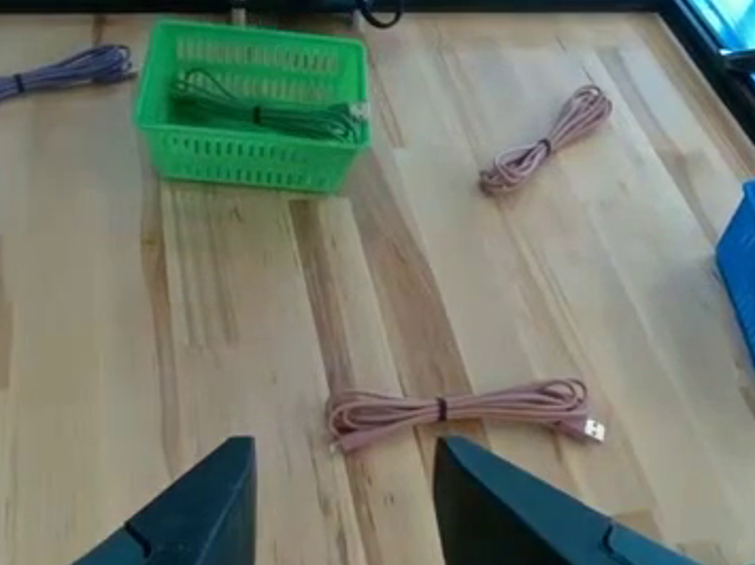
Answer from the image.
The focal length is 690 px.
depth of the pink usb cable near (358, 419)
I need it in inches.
16 inches
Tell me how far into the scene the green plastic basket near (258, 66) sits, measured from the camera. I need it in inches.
20 inches
